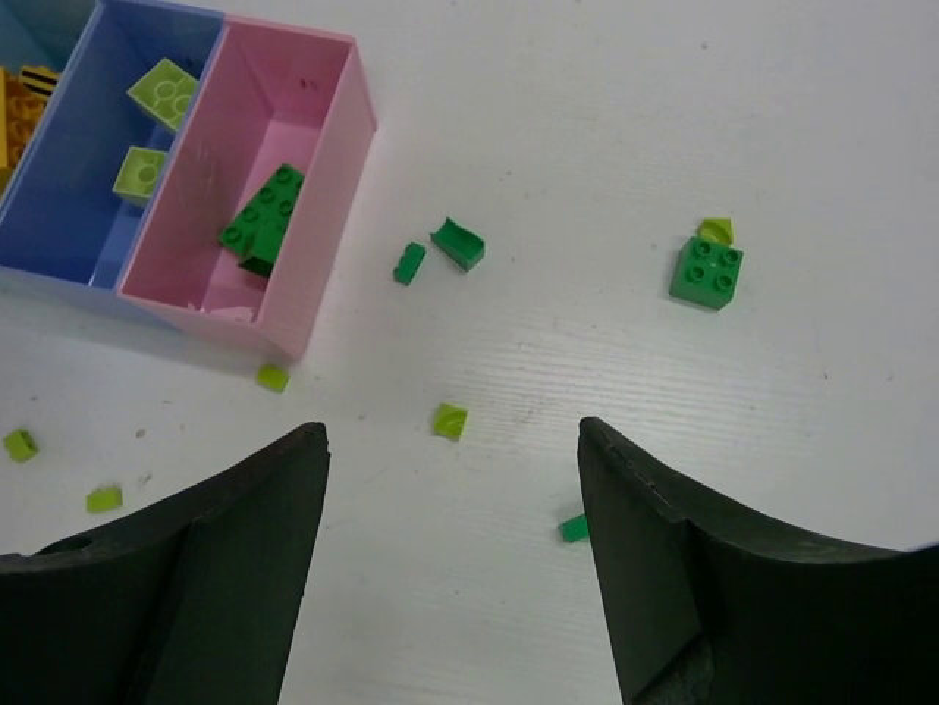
Seen through the front of a slide of this image, which side holds the periwinkle bin at <69, 231>, left or right? -> left
Were the periwinkle bin at <69, 231> exchanged with an item placed at the very middle of the picture, in which direction, left or right, would the item be carried? -> left
If someone wants the gripper to back off from the small lime green lego at <21, 447>, which way, right or left, should they move it in the camera's view? -> right
Does dragging the small lime green lego at <21, 447> leftward take it away from the middle of the image? -> yes
